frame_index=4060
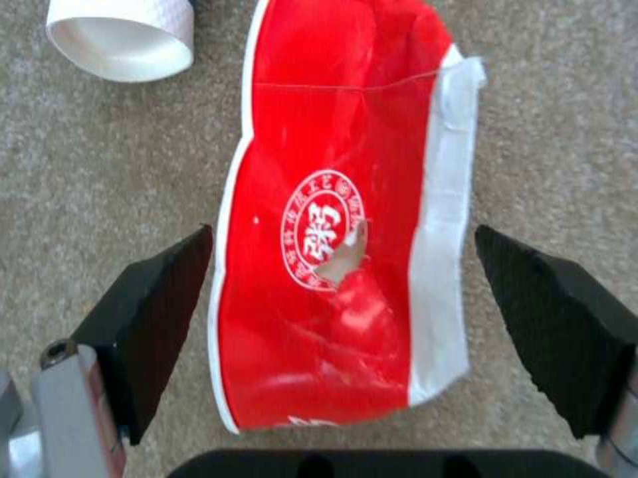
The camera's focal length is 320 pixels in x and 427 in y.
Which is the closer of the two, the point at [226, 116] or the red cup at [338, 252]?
The red cup at [338, 252].
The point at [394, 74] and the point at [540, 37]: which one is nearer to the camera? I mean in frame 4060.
The point at [394, 74].
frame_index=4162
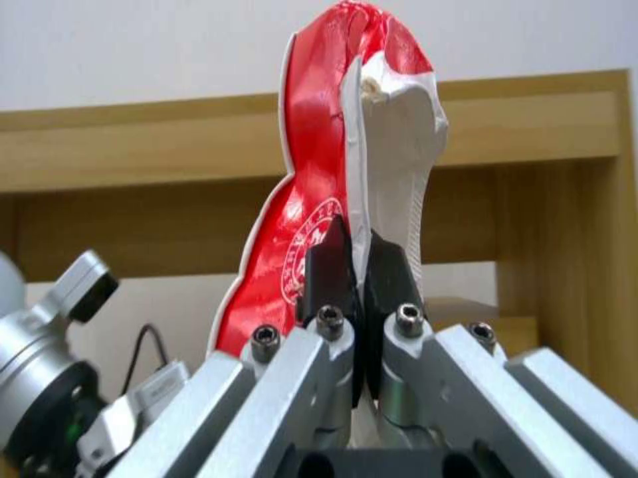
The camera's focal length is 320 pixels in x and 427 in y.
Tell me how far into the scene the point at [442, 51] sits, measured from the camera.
About 1160 mm.
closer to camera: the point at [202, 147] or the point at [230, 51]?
The point at [202, 147].
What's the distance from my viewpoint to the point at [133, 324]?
About 1093 mm.
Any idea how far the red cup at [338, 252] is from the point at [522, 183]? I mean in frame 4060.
About 104 mm.
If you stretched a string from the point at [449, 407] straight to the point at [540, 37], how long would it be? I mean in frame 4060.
About 151 mm.
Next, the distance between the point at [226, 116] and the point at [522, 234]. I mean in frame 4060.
About 163 mm.
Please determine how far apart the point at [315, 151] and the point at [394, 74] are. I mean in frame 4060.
About 39 mm.
